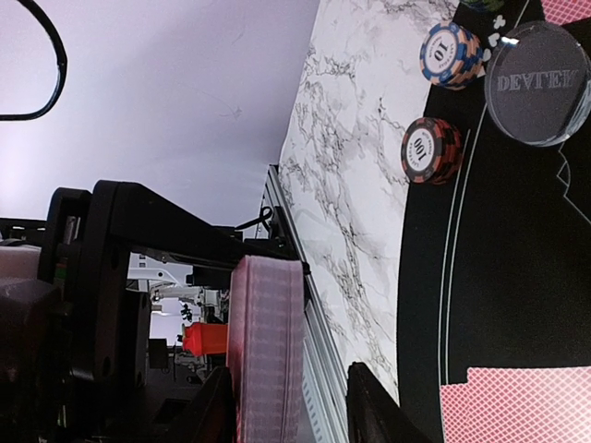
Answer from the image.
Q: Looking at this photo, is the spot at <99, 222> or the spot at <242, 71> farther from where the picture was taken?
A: spot at <242, 71>
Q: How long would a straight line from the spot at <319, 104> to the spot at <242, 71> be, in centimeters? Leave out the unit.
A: 19
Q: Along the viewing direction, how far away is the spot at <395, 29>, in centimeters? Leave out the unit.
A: 23
